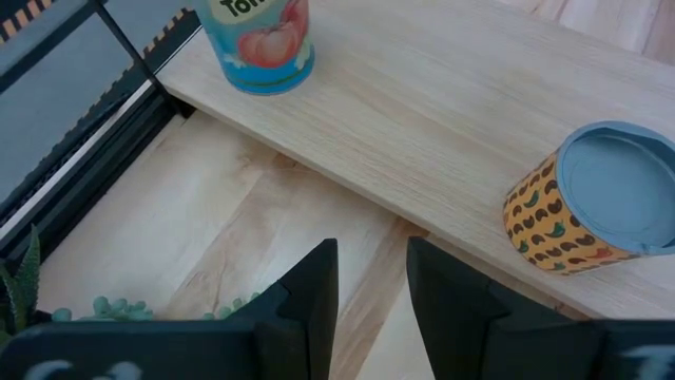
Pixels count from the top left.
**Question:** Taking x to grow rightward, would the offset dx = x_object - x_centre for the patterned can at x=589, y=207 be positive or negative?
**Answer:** positive

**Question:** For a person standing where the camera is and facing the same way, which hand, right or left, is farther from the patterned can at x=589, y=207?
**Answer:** left

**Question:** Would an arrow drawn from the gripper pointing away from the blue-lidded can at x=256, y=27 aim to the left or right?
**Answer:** right

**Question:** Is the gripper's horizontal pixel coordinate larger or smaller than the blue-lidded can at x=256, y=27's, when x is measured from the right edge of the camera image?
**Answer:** smaller

